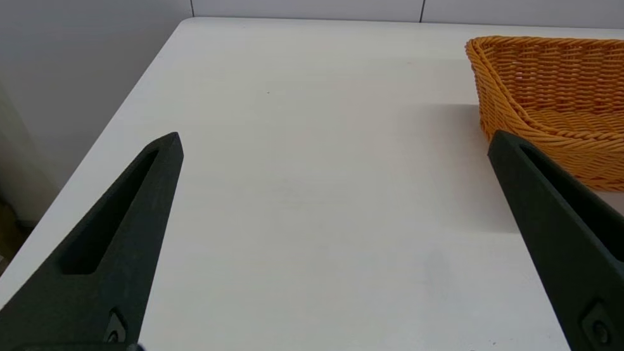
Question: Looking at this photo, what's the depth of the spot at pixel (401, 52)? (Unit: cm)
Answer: approx. 61.6 centimetres

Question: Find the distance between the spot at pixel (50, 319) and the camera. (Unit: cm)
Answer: approx. 6.6 centimetres

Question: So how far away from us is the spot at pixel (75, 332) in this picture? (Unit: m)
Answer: approx. 0.064 metres

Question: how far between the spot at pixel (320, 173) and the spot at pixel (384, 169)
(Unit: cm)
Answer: approx. 6.7 centimetres

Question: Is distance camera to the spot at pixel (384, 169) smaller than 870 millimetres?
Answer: yes

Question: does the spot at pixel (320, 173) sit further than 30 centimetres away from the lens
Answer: yes

